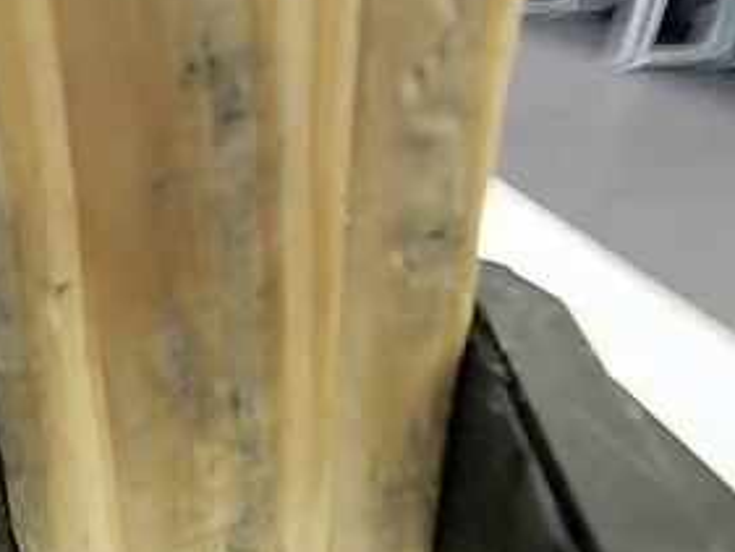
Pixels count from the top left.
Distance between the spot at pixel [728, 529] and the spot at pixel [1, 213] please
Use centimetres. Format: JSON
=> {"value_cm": 5.8}
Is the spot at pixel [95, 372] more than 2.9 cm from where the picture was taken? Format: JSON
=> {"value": true}
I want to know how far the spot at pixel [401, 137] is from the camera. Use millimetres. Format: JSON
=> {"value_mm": 63}
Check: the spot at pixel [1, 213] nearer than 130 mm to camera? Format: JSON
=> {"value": true}
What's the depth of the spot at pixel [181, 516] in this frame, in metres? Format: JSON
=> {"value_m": 0.077}
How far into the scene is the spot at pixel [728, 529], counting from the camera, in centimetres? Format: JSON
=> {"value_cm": 6.1}
